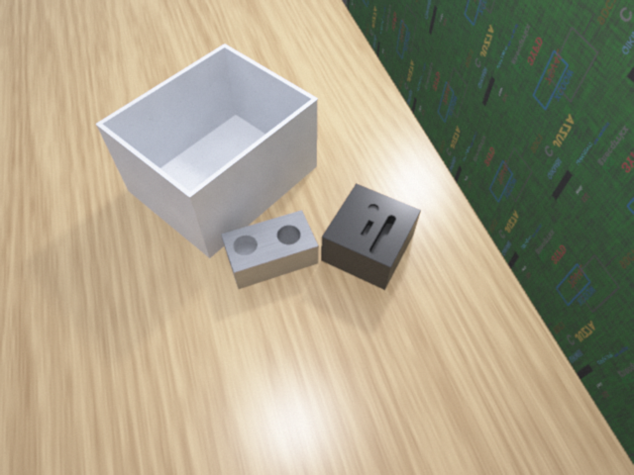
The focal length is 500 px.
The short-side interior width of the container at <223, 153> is 16 centimeters.
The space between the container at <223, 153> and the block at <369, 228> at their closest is 9 centimeters.
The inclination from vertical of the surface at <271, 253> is 89 degrees.
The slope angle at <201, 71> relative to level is 90 degrees.
